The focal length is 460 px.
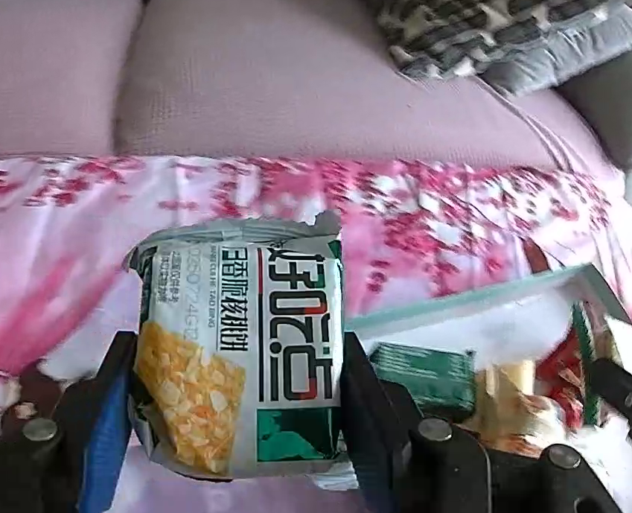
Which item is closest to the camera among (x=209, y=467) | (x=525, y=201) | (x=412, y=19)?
(x=209, y=467)

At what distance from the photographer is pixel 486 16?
1.775 ft

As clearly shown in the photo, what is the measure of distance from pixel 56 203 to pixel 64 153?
4.21 inches

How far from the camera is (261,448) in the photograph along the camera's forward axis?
9.5 cm

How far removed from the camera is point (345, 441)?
0.333 feet

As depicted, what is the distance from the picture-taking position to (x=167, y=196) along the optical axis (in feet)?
1.175

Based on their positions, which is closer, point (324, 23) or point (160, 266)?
point (160, 266)

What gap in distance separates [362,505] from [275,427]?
18.5cm

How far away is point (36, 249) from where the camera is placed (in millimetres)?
293

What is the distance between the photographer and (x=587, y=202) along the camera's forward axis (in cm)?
50.8

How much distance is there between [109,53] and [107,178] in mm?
328

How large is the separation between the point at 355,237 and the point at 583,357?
0.213 meters

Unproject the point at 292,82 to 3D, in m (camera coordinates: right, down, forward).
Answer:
(-0.023, -0.207, 0.520)

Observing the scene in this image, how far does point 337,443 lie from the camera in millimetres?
100

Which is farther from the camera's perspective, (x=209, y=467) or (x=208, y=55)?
(x=208, y=55)

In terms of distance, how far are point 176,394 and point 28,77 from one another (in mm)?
543

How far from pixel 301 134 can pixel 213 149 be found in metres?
0.094

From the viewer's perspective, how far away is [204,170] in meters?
0.396

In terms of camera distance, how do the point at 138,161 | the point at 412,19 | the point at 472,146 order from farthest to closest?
1. the point at 412,19
2. the point at 472,146
3. the point at 138,161

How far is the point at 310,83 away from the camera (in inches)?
20.65

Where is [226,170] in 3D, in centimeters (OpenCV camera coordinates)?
(-8.0, -7.8, 40.2)

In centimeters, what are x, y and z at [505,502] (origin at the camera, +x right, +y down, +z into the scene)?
(3.9, 4.8, 7.6)

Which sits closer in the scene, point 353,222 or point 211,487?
point 211,487
